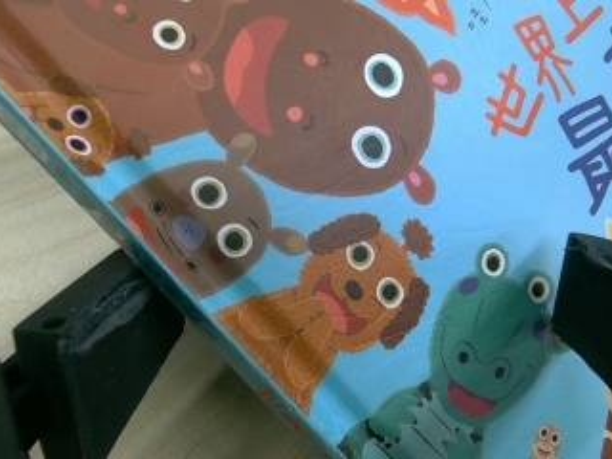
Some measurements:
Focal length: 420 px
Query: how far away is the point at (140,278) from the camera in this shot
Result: That's 7.7 centimeters.
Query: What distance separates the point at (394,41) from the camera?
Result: 9.1 centimeters or so.
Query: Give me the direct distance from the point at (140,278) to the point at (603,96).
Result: 12.4 centimeters
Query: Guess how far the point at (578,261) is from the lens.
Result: Approximately 8.0 centimeters.
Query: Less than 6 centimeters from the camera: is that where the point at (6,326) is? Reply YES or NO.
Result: NO.
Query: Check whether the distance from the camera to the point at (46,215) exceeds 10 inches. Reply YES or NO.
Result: NO.
